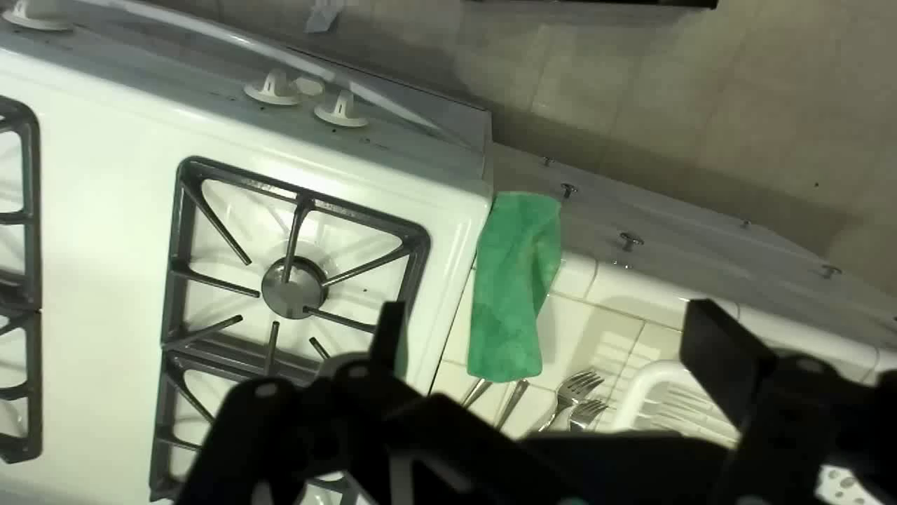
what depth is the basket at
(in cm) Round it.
44
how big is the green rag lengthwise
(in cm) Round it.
20
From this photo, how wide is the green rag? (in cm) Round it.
8
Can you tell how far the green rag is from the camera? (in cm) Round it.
50
